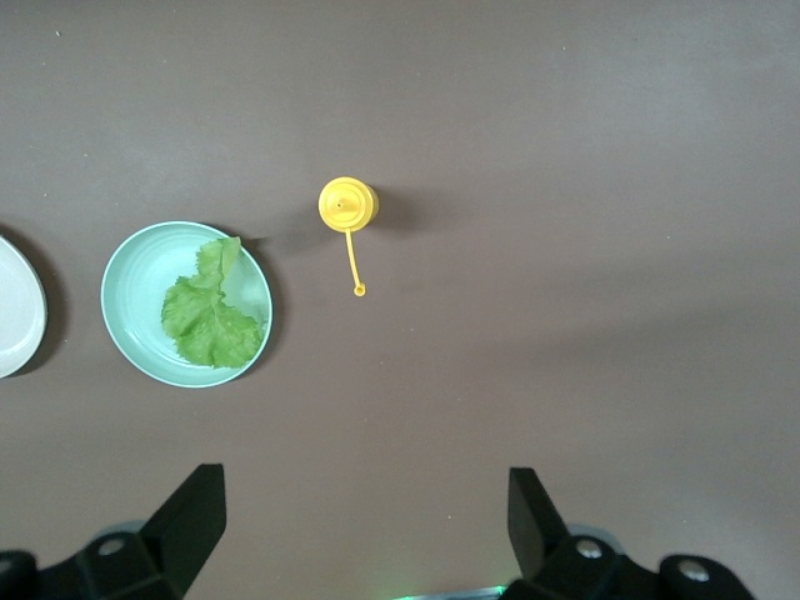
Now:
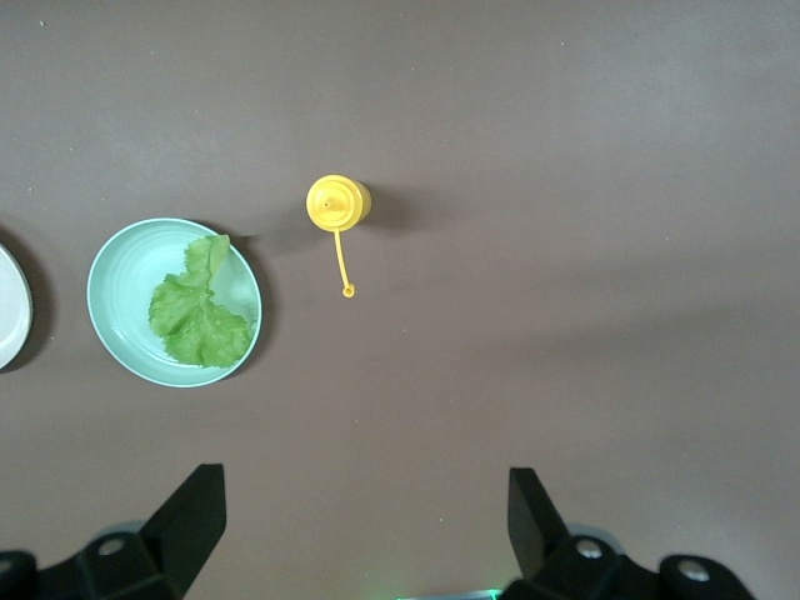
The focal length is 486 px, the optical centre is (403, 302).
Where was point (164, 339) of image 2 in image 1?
[176, 340]
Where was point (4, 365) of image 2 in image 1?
[19, 367]
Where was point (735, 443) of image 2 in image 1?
[739, 437]
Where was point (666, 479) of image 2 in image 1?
[672, 474]
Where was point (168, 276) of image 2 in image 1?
[180, 279]
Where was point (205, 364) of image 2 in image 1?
[216, 365]
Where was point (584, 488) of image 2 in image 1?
[590, 484]
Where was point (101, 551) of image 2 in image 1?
on the gripper
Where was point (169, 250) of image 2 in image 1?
[181, 253]
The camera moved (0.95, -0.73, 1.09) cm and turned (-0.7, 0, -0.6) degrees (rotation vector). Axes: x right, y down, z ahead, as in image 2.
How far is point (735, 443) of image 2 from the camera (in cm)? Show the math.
Match in image 1: (739, 437)
Lens distortion: small
Without the rotation = (739, 437) rotated by (0.7, 0, 0.6) degrees = (736, 434)
Parallax in y = 434 - 443 = -9 px, too small to triangulate
Depth: about 61.1 cm
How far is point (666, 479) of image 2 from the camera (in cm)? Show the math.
Match in image 1: (672, 474)
Lens distortion: small
Without the rotation = (672, 474) rotated by (0.7, 0, 0.6) degrees = (669, 470)
Parallax in y = 470 - 479 = -9 px, too small to triangulate
Depth: about 62.3 cm
